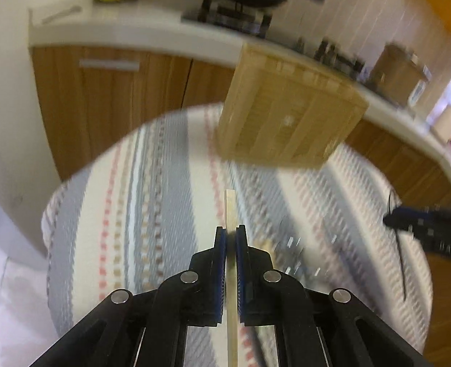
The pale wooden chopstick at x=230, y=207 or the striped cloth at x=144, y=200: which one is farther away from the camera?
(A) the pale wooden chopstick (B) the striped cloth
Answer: (B) the striped cloth
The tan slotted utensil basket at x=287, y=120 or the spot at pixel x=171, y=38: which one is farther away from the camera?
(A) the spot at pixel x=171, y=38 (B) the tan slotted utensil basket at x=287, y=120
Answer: (A) the spot at pixel x=171, y=38
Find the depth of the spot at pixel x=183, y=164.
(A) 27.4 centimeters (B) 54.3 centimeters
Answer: (A) 27.4 centimeters
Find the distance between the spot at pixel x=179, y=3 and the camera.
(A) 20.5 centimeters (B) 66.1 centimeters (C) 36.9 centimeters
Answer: (B) 66.1 centimeters
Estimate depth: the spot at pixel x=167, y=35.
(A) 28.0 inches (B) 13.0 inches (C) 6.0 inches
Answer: (B) 13.0 inches
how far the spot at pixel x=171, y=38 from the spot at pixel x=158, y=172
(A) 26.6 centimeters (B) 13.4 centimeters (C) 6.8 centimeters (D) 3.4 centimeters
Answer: (A) 26.6 centimeters
